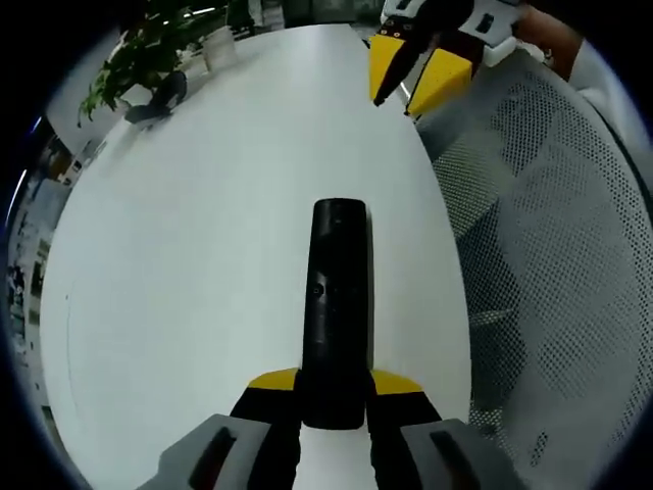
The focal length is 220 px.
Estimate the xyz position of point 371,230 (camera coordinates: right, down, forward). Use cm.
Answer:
(2.7, -2.5, 16.4)

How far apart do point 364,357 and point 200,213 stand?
190 millimetres

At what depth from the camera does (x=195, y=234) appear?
0.168 m

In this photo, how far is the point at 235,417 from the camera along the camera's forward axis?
0.202 feet

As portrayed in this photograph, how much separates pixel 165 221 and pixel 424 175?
0.894 feet

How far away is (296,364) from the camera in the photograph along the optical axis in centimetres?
13.3

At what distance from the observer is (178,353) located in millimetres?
133

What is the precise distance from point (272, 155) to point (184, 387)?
0.767 feet

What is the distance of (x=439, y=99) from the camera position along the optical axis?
0.267 feet

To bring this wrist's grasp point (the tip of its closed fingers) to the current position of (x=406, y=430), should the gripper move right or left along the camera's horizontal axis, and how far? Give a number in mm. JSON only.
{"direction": "right", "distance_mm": 27}

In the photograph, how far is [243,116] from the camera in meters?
0.230

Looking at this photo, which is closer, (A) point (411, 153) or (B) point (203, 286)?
(B) point (203, 286)

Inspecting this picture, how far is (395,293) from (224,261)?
0.134m

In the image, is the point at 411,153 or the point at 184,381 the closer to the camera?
the point at 184,381

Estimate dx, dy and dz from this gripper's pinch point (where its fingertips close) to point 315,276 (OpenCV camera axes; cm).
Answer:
(-1.0, -4.2, 0.3)

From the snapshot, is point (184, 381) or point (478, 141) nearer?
point (184, 381)

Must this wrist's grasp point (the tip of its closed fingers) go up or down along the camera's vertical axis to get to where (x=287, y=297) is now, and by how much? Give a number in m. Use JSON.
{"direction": "up", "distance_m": 0.026}

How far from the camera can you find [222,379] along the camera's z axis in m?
0.128

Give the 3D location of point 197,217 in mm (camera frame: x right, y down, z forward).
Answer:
(-135, -43, 175)

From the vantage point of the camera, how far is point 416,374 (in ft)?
0.420

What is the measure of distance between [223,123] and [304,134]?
14.0 cm

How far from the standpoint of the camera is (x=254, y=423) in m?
0.056

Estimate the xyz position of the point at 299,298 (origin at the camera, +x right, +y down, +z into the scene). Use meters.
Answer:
(-0.026, 0.025, 0.148)

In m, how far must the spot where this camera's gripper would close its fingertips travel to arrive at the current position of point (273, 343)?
0.044

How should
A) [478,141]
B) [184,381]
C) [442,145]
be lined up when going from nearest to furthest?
[184,381] → [478,141] → [442,145]

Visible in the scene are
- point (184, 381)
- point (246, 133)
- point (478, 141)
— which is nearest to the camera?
point (184, 381)

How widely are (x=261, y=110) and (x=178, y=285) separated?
9.72 inches
